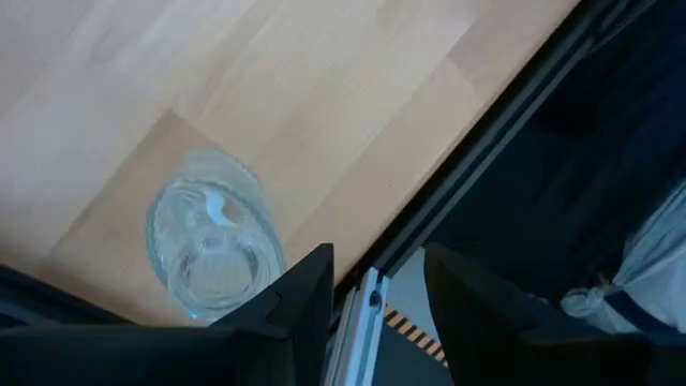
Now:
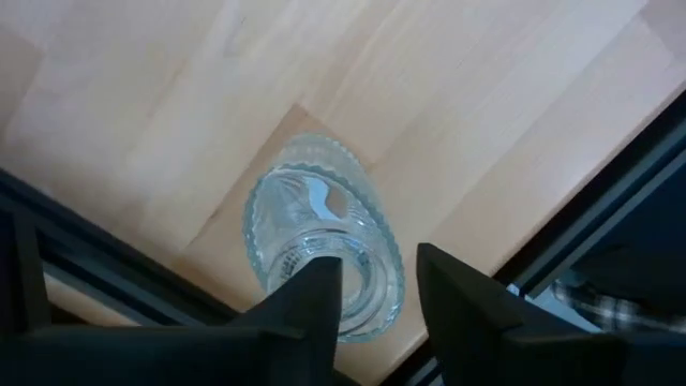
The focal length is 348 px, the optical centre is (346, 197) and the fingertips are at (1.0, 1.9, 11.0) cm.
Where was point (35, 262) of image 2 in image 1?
out of view
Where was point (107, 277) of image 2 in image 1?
out of view
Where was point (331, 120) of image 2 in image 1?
[205, 125]
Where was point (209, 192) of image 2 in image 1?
[76, 195]
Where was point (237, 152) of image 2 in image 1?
[107, 155]
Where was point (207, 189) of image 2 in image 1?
[72, 194]
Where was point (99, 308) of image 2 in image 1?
out of view
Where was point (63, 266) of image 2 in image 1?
out of view
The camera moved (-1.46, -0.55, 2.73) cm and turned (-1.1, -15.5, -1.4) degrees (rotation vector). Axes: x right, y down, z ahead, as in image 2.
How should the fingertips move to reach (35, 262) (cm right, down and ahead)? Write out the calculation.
Match in image 1: out of view, so can't triangulate
Depth by eye: about 13.5 cm
Right of the camera: about -12.2 cm
Down from the camera: about 2.6 cm
Offset = (right, down, depth) - fingertips = (-12.2, 2.6, 13.5) - (1.0, 1.9, 11.0) = (-13.2, 0.7, 2.5) cm
Between the fingers? no
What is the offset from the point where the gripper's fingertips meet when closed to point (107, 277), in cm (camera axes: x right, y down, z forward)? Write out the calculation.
Match in image 1: out of view, so can't triangulate
Depth by eye: about 16.1 cm
Right of the camera: about -11.2 cm
Down from the camera: about 3.8 cm
Offset = (right, down, depth) - fingertips = (-11.2, 3.8, 16.1) - (1.0, 1.9, 11.0) = (-12.2, 1.9, 5.1) cm
Between the fingers? no
